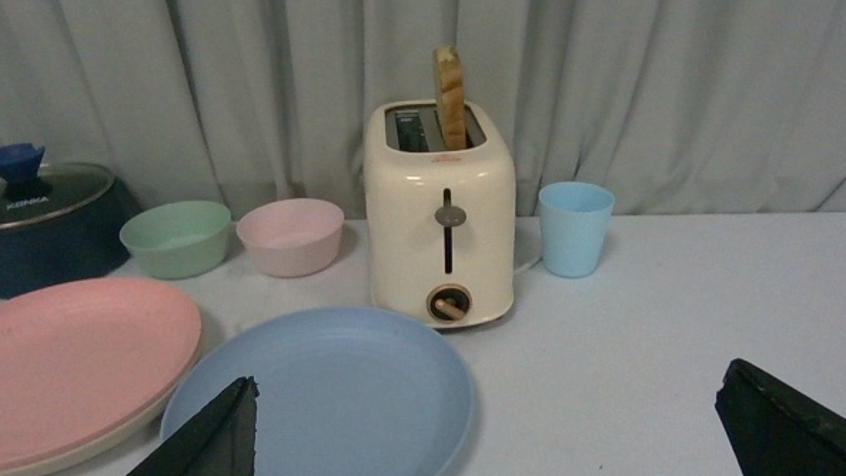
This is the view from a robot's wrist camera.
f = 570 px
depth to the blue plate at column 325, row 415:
43.4 centimetres.
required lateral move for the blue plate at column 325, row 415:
Left.
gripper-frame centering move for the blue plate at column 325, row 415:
Left 8.0 centimetres, then down 25.5 centimetres.
